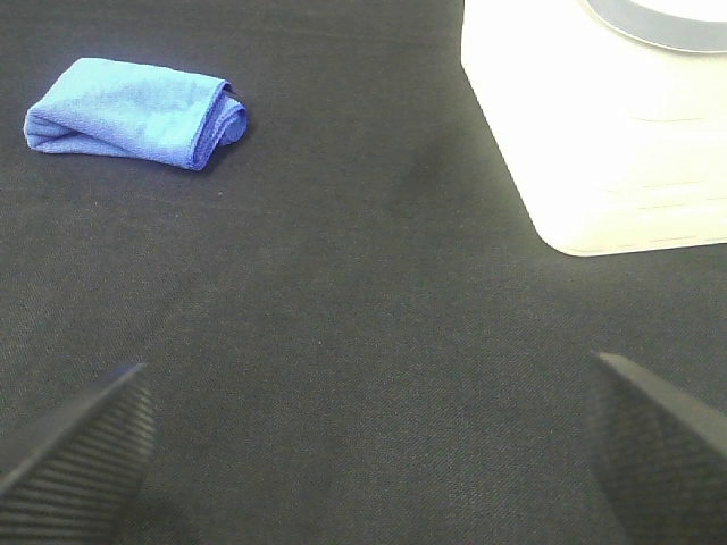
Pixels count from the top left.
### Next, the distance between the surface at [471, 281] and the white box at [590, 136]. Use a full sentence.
The distance from the surface at [471, 281] to the white box at [590, 136] is 141 millimeters.

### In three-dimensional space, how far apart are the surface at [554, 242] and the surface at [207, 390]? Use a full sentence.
The estimated distance from the surface at [207, 390] to the surface at [554, 242] is 273 millimeters.

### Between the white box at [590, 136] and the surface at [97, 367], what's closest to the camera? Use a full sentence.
From the camera's viewpoint, the closer of the white box at [590, 136] and the surface at [97, 367] is the white box at [590, 136].

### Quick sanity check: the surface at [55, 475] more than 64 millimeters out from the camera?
Yes

